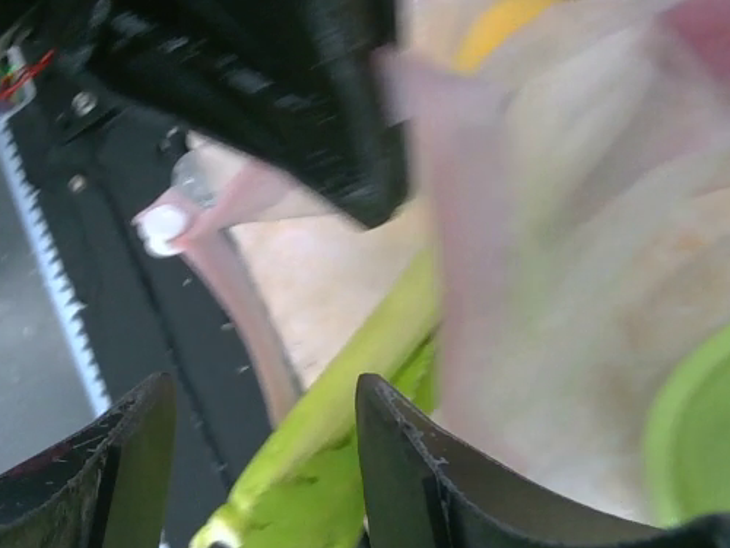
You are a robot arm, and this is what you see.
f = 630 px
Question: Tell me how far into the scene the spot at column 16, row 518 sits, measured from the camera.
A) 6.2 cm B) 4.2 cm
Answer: A)

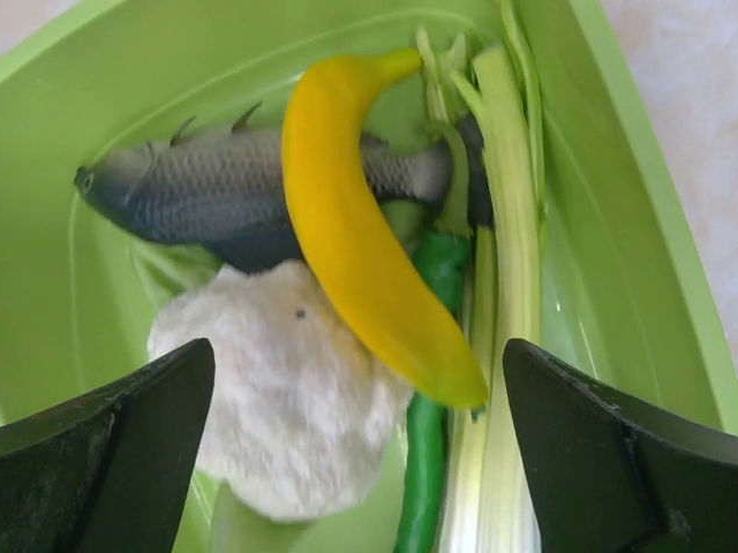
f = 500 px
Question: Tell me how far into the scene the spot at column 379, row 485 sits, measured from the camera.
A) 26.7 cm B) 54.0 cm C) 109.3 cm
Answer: A)

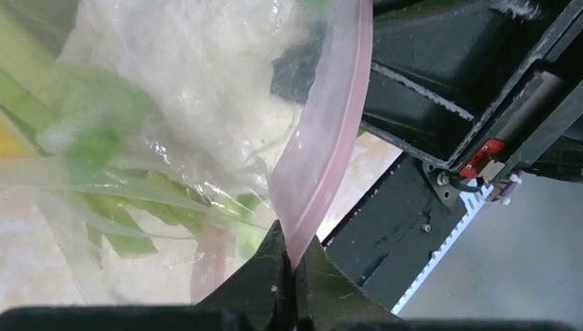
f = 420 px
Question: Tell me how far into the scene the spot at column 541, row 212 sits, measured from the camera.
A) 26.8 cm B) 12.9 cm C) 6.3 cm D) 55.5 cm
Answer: D)

